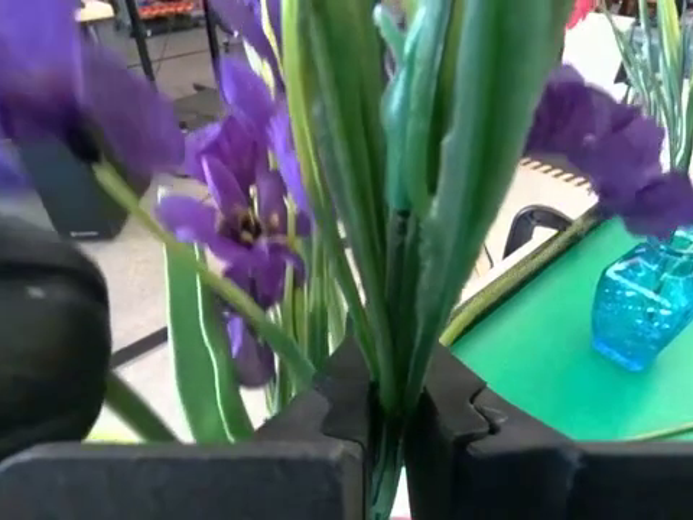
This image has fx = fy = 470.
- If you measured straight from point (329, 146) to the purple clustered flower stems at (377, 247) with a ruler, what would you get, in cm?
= 1.8
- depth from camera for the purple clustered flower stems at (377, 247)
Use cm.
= 7.8
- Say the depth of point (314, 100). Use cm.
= 7.2
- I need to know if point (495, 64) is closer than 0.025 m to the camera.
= No
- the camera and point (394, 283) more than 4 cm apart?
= Yes
